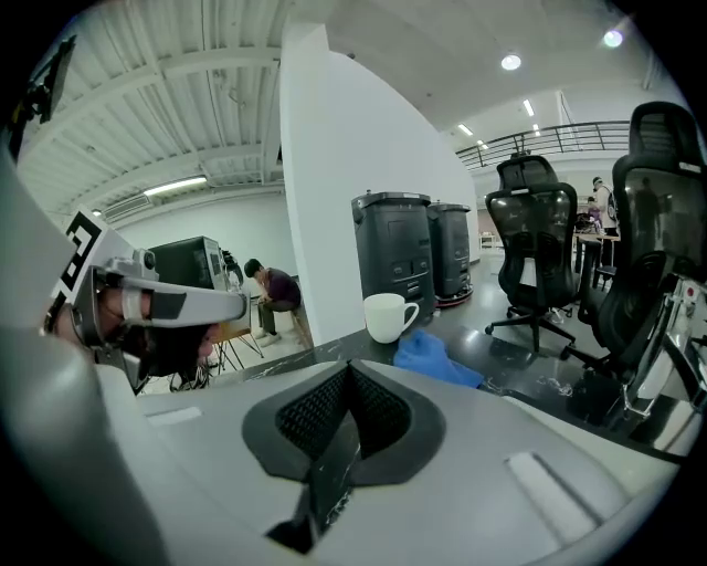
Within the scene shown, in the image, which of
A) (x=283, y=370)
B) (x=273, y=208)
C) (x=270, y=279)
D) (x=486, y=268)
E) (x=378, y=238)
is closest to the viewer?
(x=283, y=370)

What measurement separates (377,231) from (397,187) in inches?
29.32

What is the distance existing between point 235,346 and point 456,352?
94.23 inches

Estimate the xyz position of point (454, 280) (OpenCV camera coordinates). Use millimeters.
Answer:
(1002, -2, 1504)

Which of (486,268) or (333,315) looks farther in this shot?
(486,268)

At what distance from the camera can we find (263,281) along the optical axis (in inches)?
72.41

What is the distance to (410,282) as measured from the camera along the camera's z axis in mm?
1081

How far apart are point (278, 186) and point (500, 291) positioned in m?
4.527

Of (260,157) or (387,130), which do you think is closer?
(387,130)

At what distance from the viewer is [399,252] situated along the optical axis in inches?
39.95

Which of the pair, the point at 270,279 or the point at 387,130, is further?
the point at 270,279

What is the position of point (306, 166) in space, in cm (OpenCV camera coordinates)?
(-18.3, -44.6, 56.5)

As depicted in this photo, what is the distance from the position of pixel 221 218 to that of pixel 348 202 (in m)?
3.924

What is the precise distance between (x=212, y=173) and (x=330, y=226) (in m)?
3.745

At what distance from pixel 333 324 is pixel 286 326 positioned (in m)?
1.912

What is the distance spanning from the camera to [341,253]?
27.37 inches

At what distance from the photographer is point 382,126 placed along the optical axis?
4.301ft

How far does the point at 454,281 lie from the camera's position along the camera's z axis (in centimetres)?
150.7

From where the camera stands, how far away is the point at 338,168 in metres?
0.627

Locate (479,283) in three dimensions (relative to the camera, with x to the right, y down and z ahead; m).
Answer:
(1.817, 0.045, 2.060)

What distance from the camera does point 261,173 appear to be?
2.654m

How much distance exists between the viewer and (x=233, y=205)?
3123mm

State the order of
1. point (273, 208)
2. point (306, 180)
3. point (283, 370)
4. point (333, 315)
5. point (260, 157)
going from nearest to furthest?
point (283, 370)
point (306, 180)
point (333, 315)
point (260, 157)
point (273, 208)
